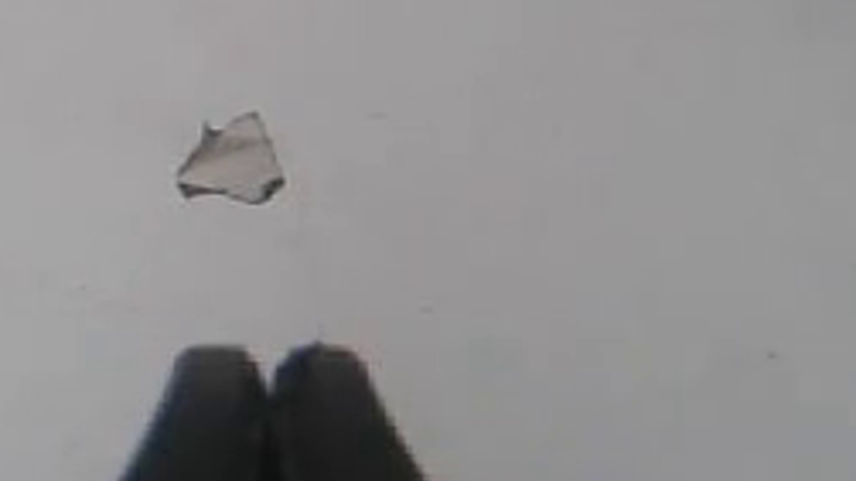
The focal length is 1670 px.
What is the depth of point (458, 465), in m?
0.297
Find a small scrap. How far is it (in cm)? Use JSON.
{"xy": [233, 155], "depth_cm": 33.6}
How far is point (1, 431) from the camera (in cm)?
28.9
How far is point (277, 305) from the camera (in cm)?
31.4
